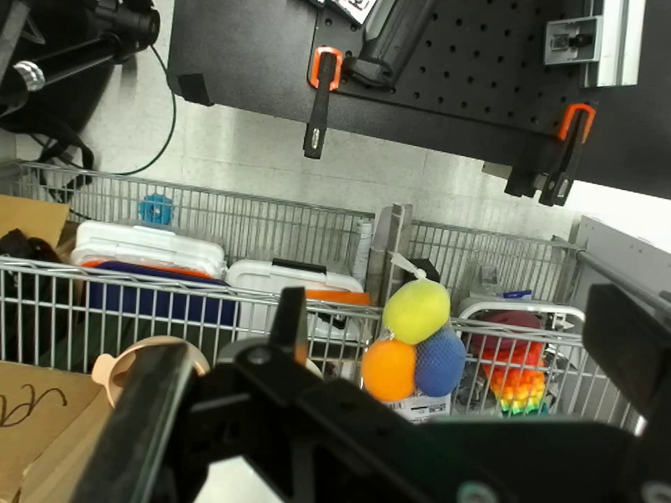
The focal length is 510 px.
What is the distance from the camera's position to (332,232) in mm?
1292

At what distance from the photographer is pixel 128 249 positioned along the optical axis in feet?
3.40

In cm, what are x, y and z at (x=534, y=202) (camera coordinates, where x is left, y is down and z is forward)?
(-51.2, -12.7, 130.1)

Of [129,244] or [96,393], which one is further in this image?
[129,244]

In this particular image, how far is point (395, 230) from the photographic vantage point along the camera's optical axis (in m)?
1.14

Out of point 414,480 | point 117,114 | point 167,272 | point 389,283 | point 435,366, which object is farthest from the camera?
point 117,114

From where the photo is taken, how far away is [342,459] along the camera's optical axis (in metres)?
0.09

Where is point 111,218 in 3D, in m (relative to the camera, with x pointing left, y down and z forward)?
(0.564, -0.084, 1.317)

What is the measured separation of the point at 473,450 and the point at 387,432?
0.01 metres

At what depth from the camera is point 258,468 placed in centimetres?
11.3

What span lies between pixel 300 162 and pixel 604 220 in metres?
0.75

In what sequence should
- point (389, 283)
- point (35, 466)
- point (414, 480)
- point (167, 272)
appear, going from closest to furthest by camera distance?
point (414, 480), point (35, 466), point (167, 272), point (389, 283)

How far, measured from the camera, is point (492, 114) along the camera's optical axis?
53.2cm

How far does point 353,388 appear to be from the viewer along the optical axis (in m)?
0.10

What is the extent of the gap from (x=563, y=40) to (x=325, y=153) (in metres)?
0.84

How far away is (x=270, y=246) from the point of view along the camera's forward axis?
1.31m

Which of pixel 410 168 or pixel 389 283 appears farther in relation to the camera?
pixel 410 168

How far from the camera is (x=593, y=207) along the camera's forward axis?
1.28 m

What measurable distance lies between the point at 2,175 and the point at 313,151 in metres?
0.93

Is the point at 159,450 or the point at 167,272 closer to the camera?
the point at 159,450

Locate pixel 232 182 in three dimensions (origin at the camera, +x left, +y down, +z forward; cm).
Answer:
(26.1, -17.5, 131.0)

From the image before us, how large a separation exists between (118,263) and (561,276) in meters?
1.03

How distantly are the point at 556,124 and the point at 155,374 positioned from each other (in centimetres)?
52.9
